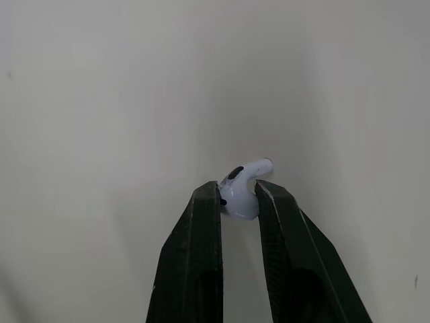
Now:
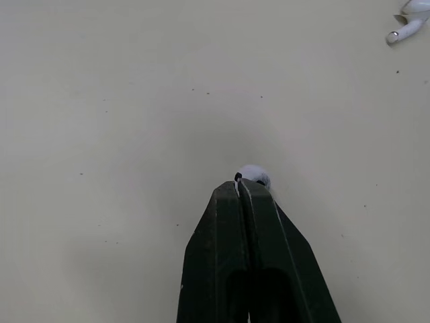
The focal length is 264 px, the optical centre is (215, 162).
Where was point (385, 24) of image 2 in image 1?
out of view
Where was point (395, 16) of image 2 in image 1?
out of view
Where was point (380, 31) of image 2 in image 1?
out of view
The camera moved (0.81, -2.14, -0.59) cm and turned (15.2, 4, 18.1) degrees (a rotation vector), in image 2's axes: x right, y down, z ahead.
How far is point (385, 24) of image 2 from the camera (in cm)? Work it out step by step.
Same point in image 1: out of view, so can't triangulate
Depth by eye ≈ 14.2 cm
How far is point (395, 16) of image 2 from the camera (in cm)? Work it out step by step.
Same point in image 1: out of view, so can't triangulate
Depth by eye ≈ 14.3 cm
